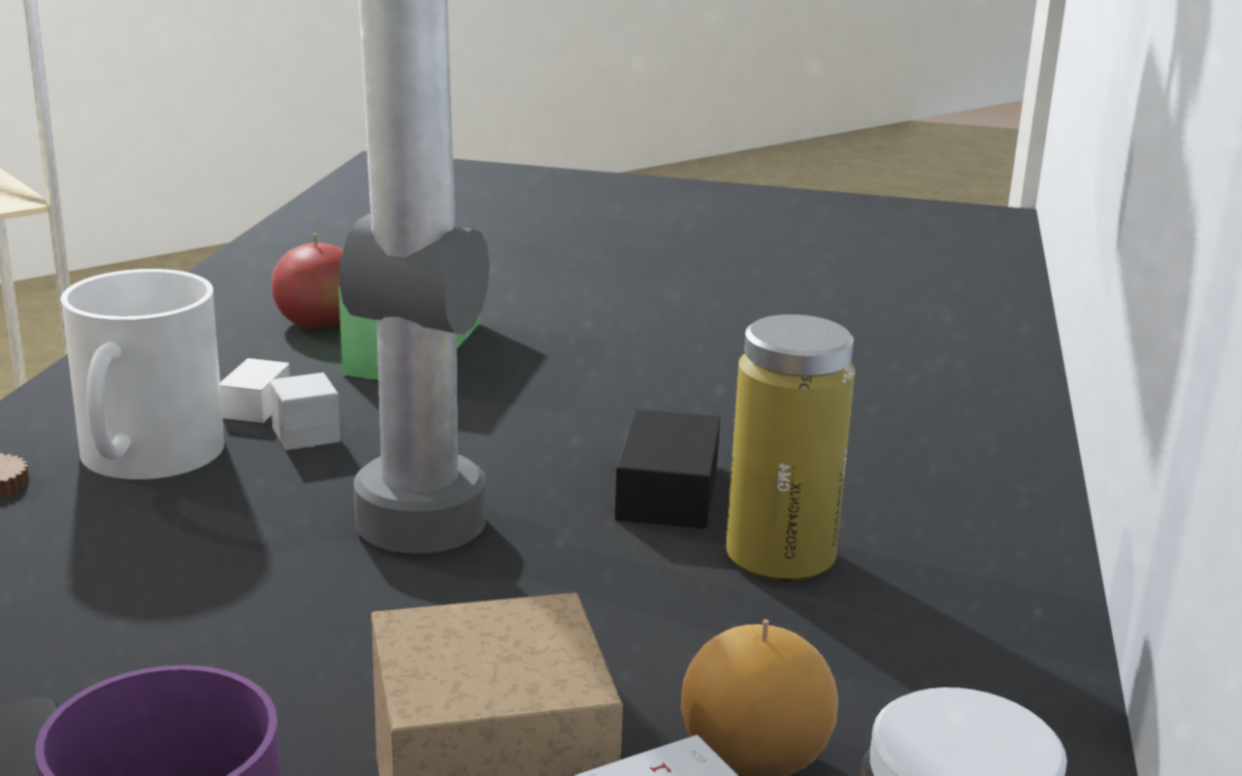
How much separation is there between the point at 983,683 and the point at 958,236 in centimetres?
77.7

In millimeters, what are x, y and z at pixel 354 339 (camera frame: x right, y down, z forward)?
(-192, -35, 1096)

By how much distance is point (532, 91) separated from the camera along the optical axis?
13.306 ft

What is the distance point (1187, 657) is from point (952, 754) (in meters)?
0.150

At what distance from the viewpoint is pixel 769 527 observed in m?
0.842

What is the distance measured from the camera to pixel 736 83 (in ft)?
14.810

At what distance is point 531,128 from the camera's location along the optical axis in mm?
4094

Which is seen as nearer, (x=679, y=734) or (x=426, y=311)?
(x=679, y=734)

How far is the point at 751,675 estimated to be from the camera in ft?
2.188

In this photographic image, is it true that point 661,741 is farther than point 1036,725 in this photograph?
Yes

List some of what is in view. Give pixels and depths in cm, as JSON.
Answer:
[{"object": "block", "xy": [250, 390], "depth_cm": 102.4}, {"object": "mug", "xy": [144, 372], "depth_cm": 92.3}]

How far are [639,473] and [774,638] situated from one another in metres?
0.236

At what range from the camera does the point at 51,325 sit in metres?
3.112

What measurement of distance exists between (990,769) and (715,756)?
111 mm

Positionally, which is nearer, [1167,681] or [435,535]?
[1167,681]

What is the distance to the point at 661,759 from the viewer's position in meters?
0.590

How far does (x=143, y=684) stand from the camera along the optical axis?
61.6 cm

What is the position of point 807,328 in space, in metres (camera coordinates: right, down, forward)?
(0.102, -0.033, 0.834)
